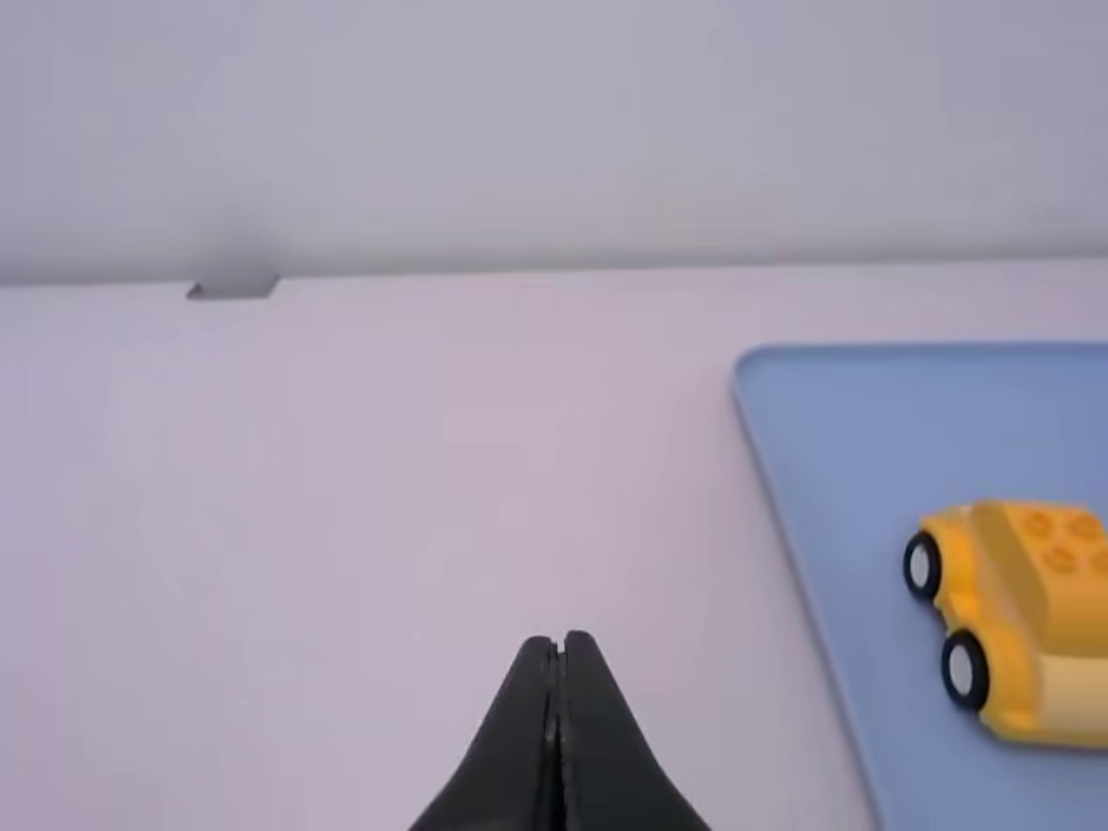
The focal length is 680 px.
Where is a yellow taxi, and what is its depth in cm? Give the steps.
Position in the image: (1037, 606)
Opposite edges: (1006, 502), (1006, 740)
Size in the image = 740 - 502 = 238 px
True size ≈ 8.3 cm
Distance from the camera = focal length * true size / size in the image = 680 * 8.3 / 238 = 23.7 cm
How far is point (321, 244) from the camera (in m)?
0.551
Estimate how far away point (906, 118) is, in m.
0.501
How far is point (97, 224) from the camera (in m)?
0.536
